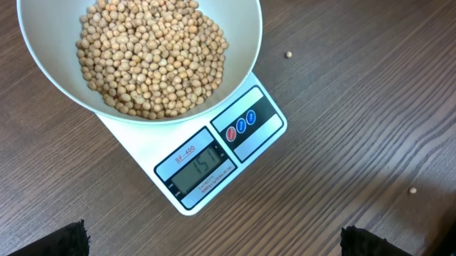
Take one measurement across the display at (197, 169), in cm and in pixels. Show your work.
Real size ≈ 5.1 cm
Edge pixels: (177, 187), (215, 153)
Apparent size = √((215 - 177)² + (187 - 153)²) = 51 px
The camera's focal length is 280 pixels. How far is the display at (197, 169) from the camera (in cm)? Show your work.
Depth = focal length · real size / apparent size = 280 · 5.1 / 51 = 28.0 cm
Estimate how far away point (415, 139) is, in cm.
36.3
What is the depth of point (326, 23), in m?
0.352
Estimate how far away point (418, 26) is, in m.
0.389
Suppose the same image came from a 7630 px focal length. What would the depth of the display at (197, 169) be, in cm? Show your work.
Depth = focal length · real size / apparent size = 7630 · 5.1 / 51 = 763.0 cm
